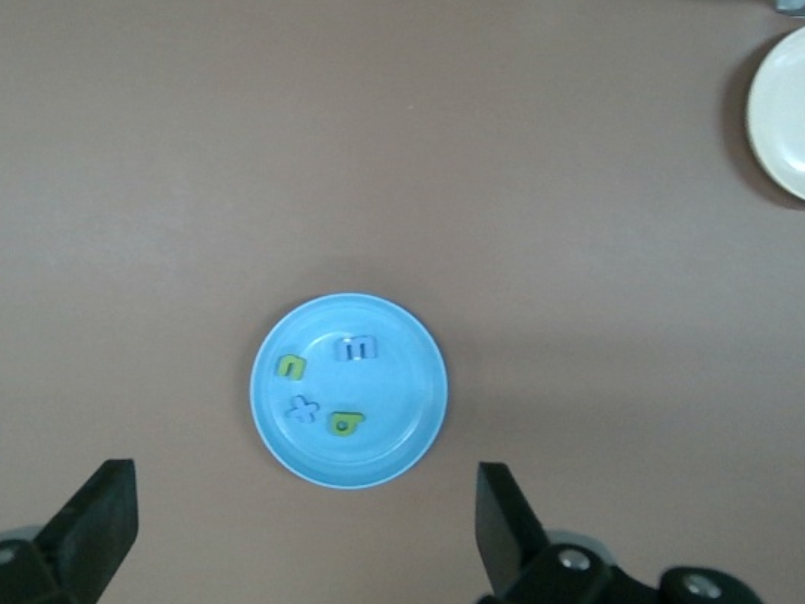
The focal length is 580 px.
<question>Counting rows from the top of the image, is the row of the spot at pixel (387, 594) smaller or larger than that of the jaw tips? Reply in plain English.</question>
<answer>The row number is larger for the spot at pixel (387, 594).</answer>
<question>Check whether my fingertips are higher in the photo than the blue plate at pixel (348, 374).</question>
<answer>No.</answer>
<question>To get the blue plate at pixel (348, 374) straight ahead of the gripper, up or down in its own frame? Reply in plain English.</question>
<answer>In the end effector's frame, pointing straight at the blue plate at pixel (348, 374) requires the gripper to move down.</answer>
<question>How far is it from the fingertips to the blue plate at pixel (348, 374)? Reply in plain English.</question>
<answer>Measured from the fingertips, the blue plate at pixel (348, 374) is 44.4 cm away.</answer>
